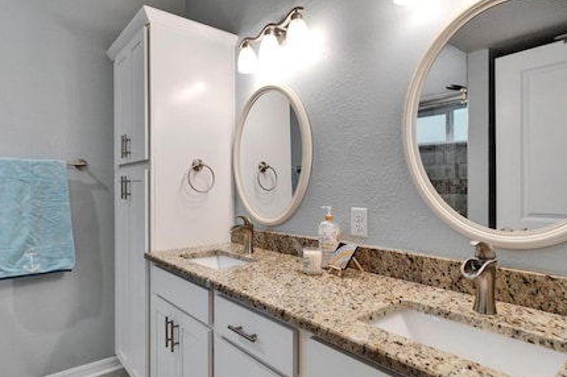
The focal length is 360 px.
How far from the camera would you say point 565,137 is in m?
1.05

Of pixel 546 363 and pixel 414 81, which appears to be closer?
pixel 546 363

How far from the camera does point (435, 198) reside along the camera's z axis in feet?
4.24

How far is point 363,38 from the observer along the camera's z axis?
1518 mm

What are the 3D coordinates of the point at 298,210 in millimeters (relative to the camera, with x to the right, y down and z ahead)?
(69, 109, 1783)

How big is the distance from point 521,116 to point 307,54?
37.9 inches

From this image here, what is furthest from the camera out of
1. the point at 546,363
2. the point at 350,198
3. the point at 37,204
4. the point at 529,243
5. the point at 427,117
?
the point at 37,204

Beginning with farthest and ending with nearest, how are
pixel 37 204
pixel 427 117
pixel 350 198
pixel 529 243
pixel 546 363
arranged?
pixel 37 204
pixel 350 198
pixel 427 117
pixel 529 243
pixel 546 363

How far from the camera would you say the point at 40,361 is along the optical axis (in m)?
2.00

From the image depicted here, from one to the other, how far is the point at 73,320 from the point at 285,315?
1.80 metres

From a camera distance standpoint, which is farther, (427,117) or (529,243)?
(427,117)

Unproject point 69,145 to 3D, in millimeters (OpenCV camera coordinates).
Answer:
(-1325, -263, 2119)

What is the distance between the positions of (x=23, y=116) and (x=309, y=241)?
1.77 meters

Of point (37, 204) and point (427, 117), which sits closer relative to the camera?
point (427, 117)

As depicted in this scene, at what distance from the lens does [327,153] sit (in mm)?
1656

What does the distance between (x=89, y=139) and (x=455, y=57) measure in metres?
2.04

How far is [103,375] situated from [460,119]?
246 centimetres

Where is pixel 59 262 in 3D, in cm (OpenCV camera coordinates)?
(-128, 43, 195)

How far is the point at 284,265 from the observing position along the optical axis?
1564mm

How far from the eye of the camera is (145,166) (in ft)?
6.00

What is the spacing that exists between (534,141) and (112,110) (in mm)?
2239

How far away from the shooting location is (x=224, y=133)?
82.6 inches

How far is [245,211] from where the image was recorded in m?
2.07
